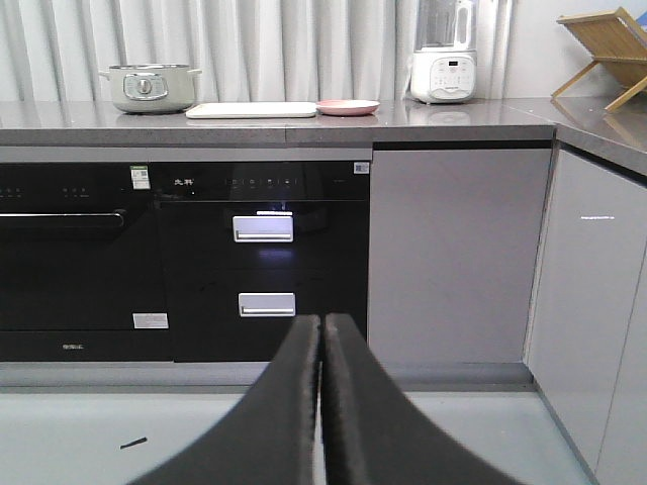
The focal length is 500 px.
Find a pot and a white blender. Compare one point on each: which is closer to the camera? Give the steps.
Pot: pixel (143, 88), depth ~ 145.3 cm
White blender: pixel (443, 66), depth ~ 162.9 cm
Compare the depths: 145.3 < 162.9
Answer: pot
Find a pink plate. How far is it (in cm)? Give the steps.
Pixel: (331, 106)
Edge pixels: (316, 108), (376, 108)
Apparent size = 376 - 316 = 60 px
Physical size ~ 17.4 cm
Distance from the camera = focal length * physical size / apparent size = 500 * 17.4 / 60 = 145.0 cm
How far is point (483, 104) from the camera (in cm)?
165.8
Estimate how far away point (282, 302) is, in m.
1.474
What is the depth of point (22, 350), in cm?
152.7
